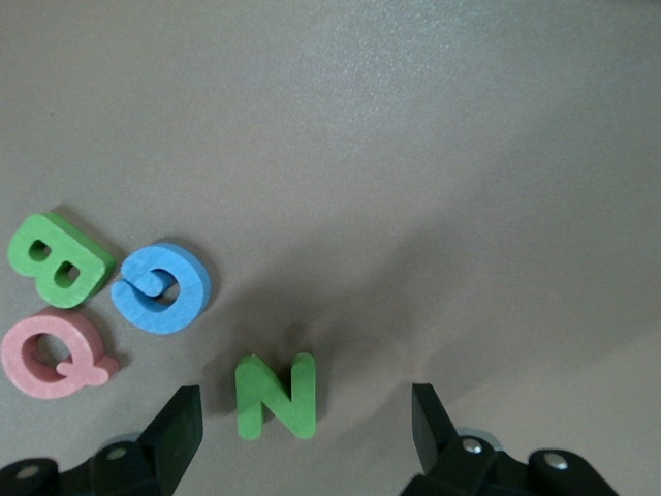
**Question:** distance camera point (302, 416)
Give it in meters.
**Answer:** about 0.150 m

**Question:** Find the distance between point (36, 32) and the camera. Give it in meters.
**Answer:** about 0.132 m

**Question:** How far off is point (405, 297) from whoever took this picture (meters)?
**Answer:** about 0.150 m

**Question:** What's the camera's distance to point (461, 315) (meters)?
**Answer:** about 0.151 m

